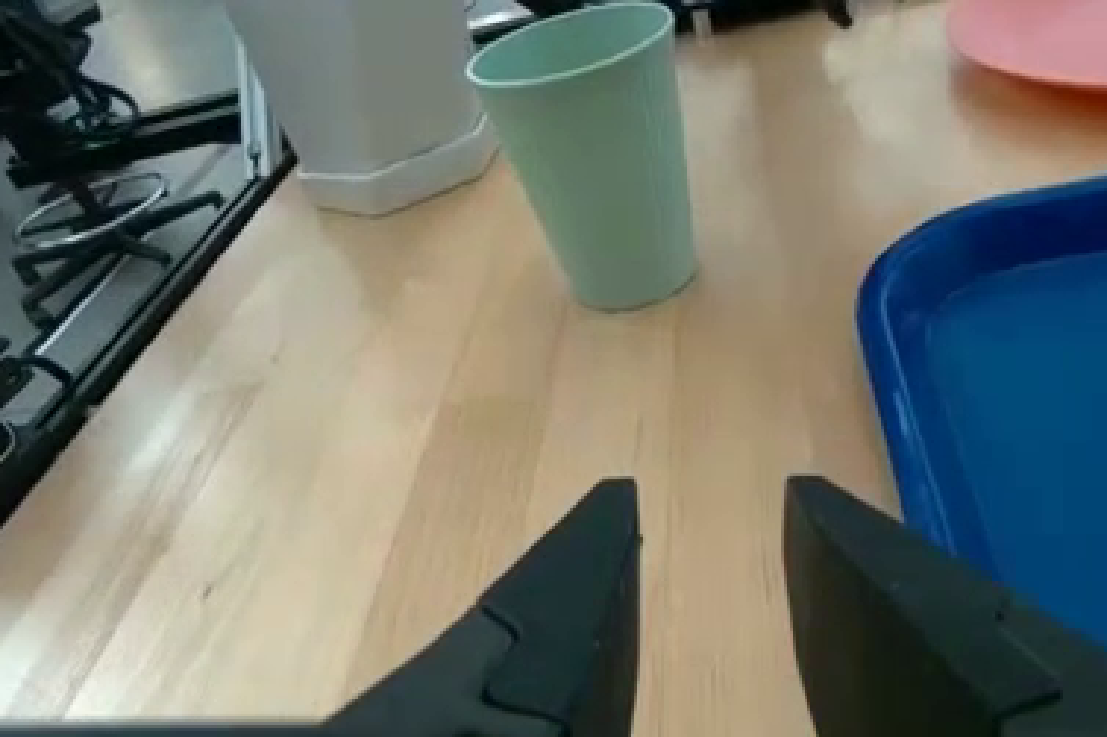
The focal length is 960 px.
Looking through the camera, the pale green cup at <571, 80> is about 0.329 m away.
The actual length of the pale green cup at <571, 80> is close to 0.121 m.
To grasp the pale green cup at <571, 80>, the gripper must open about 0.067 m.
